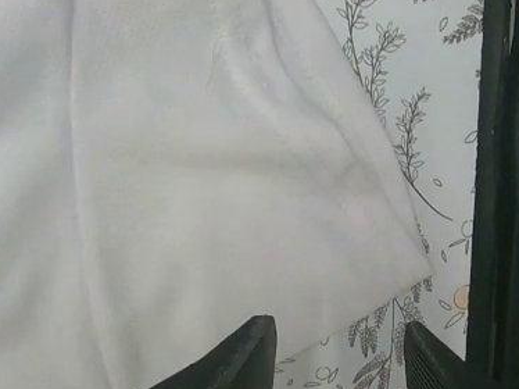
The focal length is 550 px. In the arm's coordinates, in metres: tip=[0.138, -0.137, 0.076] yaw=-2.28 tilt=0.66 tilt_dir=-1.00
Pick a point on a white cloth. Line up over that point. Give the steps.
White cloth: pixel (151, 157)
Where the gripper would land: (300, 271)
Gap right in the picture ≈ -0.052 m
Gap up in the picture ≈ 0.044 m
Picture right, in the arm's axes = (cos(yaw), sin(yaw)) = (cos(-2.28), sin(-2.28)) = (-0.651, -0.759)
Picture up, in the arm's axes = (-sin(yaw), cos(yaw)) = (0.759, -0.651)
Move = gap right × picture right + gap up × picture up = -0.052 × (-0.651, -0.759) + 0.044 × (0.759, -0.651) = (0.067, 0.011) m
Goal = tip + move = (0.138, -0.137) + (0.067, 0.011) = (0.205, -0.126) m
Length of the move = √(0.067² + 0.011²) = 0.068 m
Lined up before the move (within 0.02 m)? 0.068 ≥ 0.02, so no
